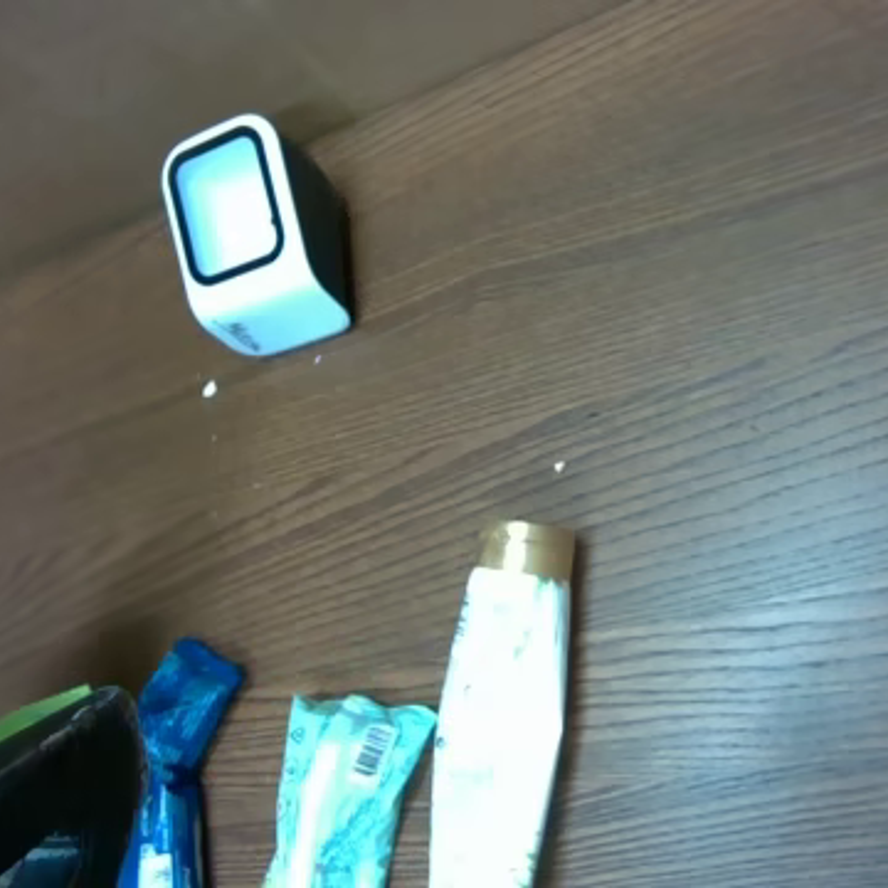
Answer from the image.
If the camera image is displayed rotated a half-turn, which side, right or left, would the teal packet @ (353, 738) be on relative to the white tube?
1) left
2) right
2
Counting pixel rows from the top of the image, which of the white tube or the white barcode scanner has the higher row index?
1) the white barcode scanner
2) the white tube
2
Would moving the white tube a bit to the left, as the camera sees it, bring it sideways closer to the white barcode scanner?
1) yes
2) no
1
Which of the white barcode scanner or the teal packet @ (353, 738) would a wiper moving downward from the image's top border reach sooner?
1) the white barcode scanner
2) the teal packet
1
